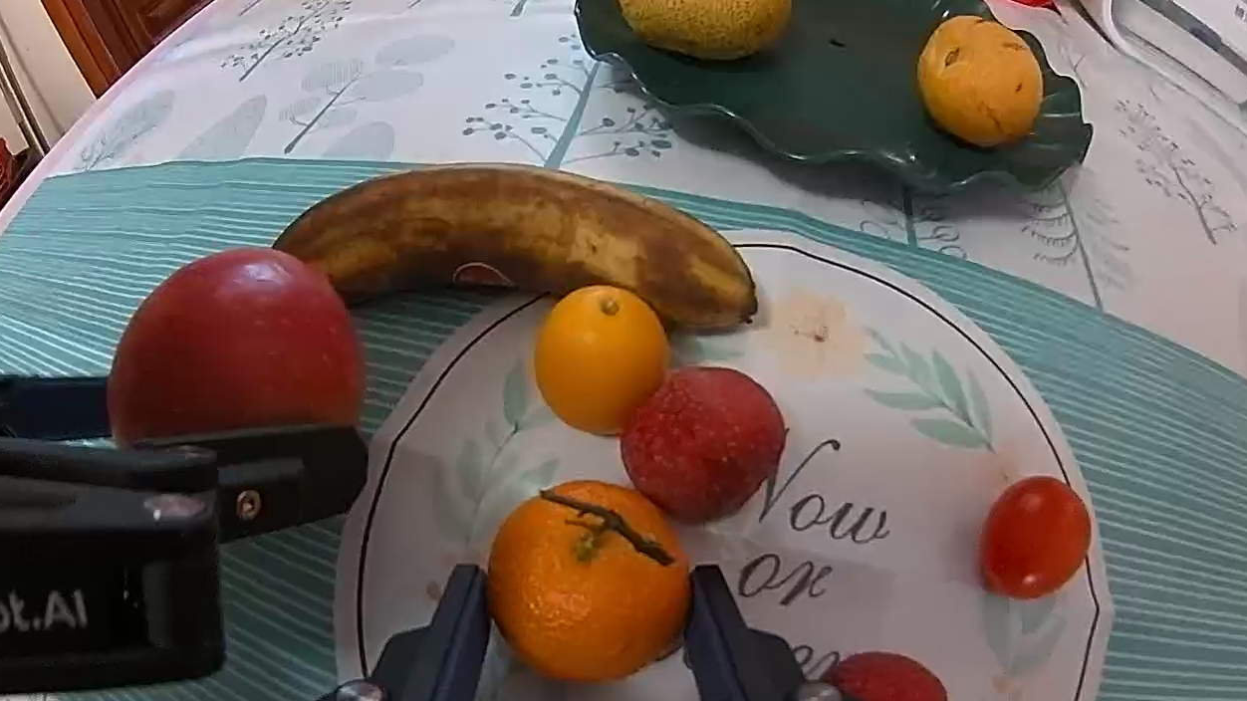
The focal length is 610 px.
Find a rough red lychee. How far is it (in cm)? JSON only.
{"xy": [701, 442], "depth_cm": 11.6}
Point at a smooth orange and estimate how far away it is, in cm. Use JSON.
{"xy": [602, 360], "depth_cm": 12.6}
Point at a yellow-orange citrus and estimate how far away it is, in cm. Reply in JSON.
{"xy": [980, 82], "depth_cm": 16.0}
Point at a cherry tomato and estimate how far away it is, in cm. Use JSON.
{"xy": [1035, 537], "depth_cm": 10.7}
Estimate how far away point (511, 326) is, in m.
0.169
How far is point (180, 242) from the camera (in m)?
0.210
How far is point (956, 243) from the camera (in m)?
0.174
